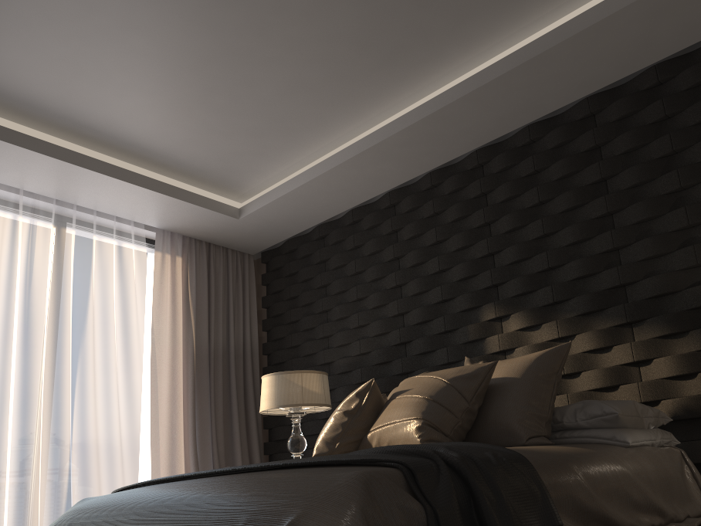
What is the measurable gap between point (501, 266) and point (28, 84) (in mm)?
2783

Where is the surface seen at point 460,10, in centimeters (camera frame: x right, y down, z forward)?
(54, -123, 327)

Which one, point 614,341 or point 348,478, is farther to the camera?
point 614,341

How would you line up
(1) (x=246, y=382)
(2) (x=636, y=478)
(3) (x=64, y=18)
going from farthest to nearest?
(1) (x=246, y=382)
(3) (x=64, y=18)
(2) (x=636, y=478)

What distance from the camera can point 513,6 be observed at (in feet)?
10.7

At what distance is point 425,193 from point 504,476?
2.82 meters

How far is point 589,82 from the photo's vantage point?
3578 millimetres

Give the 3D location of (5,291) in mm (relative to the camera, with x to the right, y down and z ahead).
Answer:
(-2105, 176, 4385)

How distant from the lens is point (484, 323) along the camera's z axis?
4014 millimetres

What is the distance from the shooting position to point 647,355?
10.5ft

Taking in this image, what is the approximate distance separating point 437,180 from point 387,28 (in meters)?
1.32

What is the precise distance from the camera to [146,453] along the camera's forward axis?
15.9 ft

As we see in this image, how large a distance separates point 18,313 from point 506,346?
9.98 ft

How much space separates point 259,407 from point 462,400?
299cm

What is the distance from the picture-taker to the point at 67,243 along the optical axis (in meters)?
4.75

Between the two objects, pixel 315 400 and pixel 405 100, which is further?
pixel 315 400

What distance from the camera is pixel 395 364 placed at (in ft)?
14.8

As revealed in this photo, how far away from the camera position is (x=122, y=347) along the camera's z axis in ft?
16.2

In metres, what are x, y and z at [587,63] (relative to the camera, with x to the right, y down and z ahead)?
(1.22, -1.03, 3.41)

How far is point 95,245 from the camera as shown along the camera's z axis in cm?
498

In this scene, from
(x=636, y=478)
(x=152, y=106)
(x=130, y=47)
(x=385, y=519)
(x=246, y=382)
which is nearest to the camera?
(x=385, y=519)

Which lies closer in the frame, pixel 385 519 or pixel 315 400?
pixel 385 519

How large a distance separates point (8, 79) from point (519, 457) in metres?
3.24
